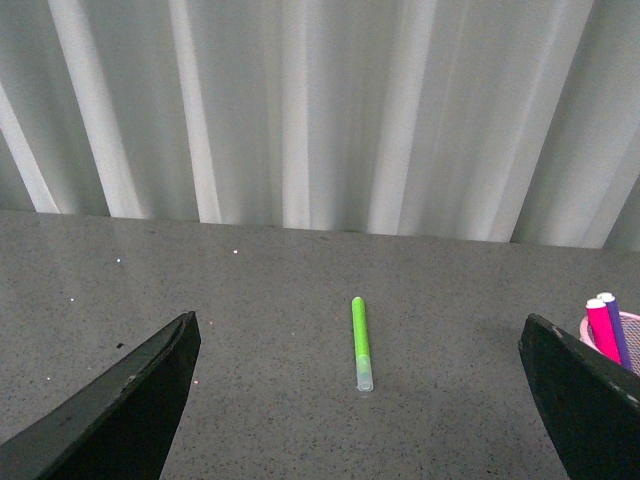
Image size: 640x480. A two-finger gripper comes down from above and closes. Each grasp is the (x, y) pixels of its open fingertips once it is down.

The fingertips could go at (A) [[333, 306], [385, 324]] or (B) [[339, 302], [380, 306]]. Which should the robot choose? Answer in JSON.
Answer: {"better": "A", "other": "off_balance"}

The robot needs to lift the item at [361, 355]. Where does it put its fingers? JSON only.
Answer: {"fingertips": [[344, 339], [376, 340]]}

